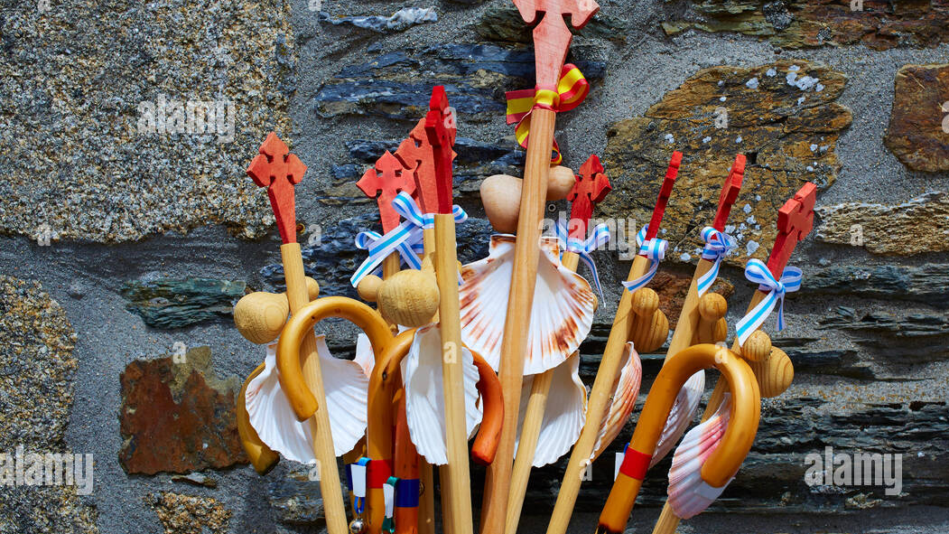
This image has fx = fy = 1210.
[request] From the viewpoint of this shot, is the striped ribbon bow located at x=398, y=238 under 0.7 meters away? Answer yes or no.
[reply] no
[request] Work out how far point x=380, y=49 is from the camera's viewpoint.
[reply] 1.252 meters
